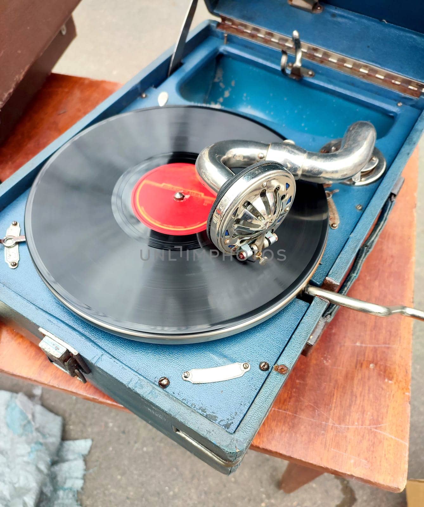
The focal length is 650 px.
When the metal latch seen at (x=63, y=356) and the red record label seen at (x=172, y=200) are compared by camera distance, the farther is the red record label.
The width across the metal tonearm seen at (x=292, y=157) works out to 0.031 meters.
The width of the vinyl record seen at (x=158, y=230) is 0.238 meters.
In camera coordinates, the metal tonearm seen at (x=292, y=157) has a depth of 0.529 meters.
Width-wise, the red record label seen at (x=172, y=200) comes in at 0.069 meters.
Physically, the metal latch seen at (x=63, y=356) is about 0.052 meters in length.
